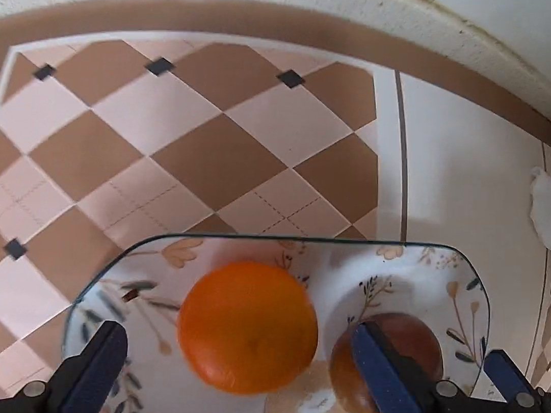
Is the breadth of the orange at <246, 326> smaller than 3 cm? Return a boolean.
false
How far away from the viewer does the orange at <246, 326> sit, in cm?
12.0 cm
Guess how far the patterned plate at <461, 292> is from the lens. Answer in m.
0.173 m
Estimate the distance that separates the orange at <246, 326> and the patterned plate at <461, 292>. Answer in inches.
6.3 in
